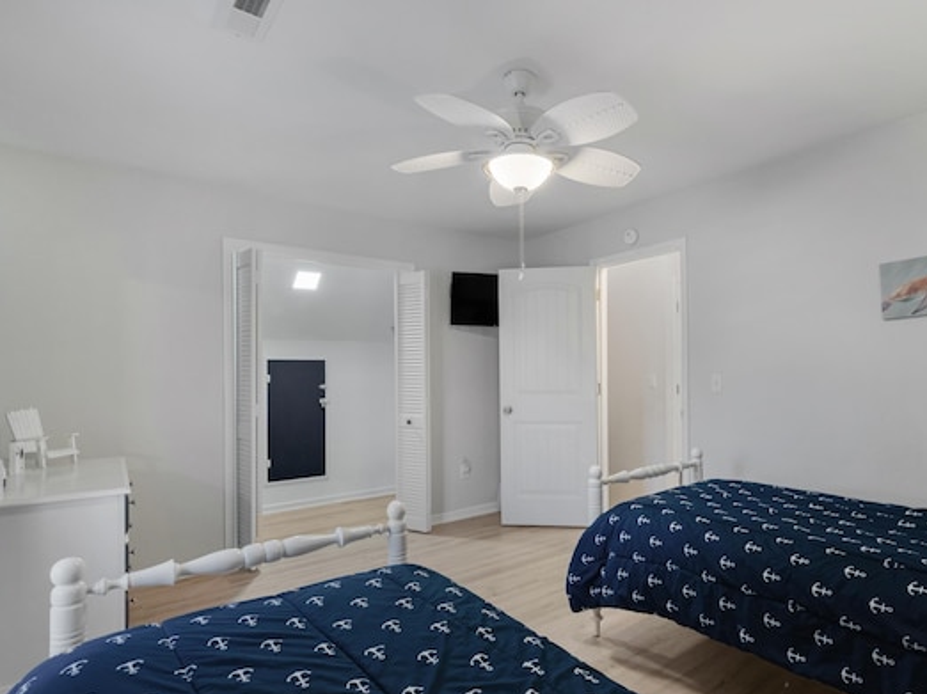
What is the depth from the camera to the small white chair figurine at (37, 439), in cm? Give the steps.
Edge pixels: (8, 449), (79, 450)
Real span across the view ≈ 35.2 cm
Span in pixels = √((79 - 8)² + (450 - 449)²) = 71 px
Focal length ≈ 530 px
Depth = focal length · real span / span in pixels = 530 · 35.2 / 71 = 262.8 cm
